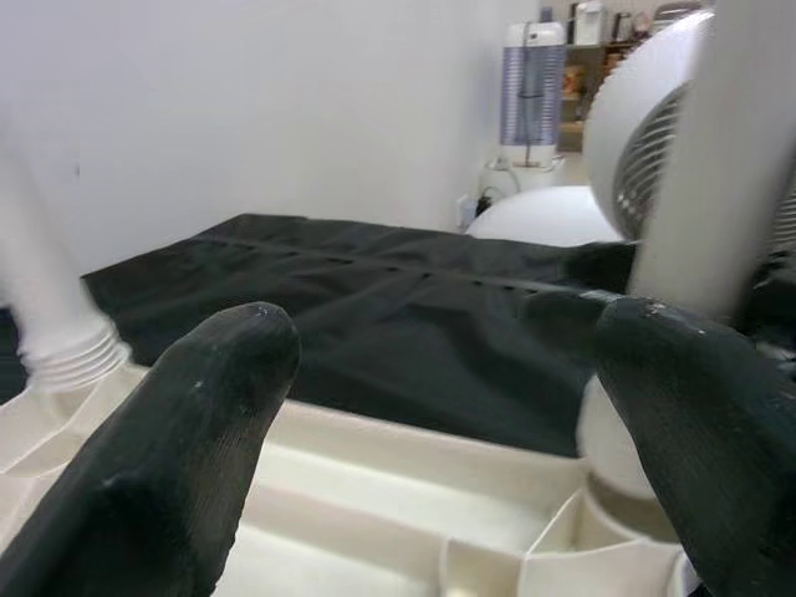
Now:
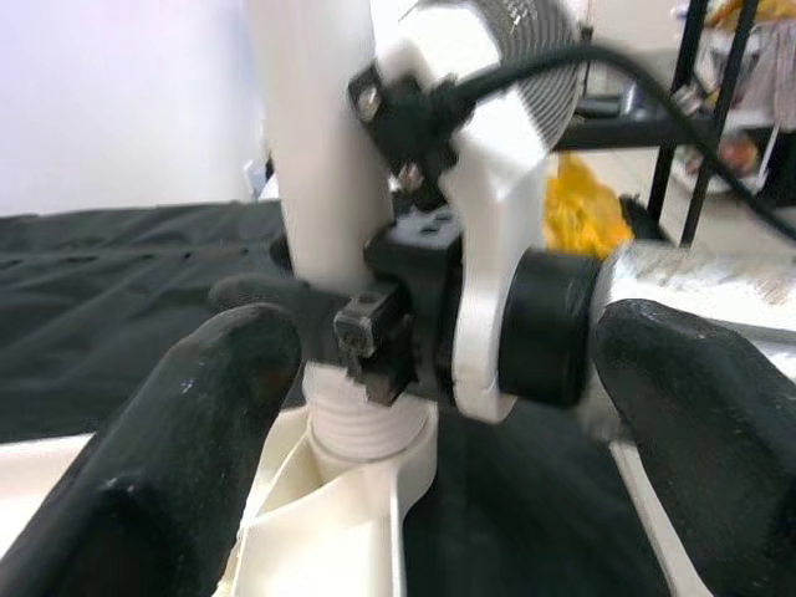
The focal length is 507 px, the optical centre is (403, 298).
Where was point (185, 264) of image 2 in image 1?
[425, 283]
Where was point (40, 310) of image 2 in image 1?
[309, 297]
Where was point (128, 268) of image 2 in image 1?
[377, 276]
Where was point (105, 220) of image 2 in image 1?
[358, 231]
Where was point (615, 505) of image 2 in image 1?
out of view
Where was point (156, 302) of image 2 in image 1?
[400, 311]
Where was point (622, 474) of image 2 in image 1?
out of view
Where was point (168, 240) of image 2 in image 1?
[410, 259]
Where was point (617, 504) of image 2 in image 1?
out of view
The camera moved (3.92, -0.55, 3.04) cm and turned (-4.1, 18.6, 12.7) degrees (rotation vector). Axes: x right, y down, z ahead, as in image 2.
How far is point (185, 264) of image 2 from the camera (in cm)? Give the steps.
Match in image 1: (425, 283)
Lens distortion: small
Without the rotation = (425, 283) rotated by (4.1, -18.6, -12.7) degrees = (249, 259)
Disparity in x = 249 − 185 = 64 px
Pixels from centre = 249 − 403 = -154 px
Depth = (focal length × move right − pixels from centre × move ahead) / disparity = (507 × 3.92 − (-154) × 3.04) / 64 = (1987.44 − (-468.16)) / 64 = 2455.6 / 64 = 38.4 cm
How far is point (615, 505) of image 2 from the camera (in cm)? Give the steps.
Match in image 1: out of view, so can't triangulate
Estimated depth ≈ 18.7 cm
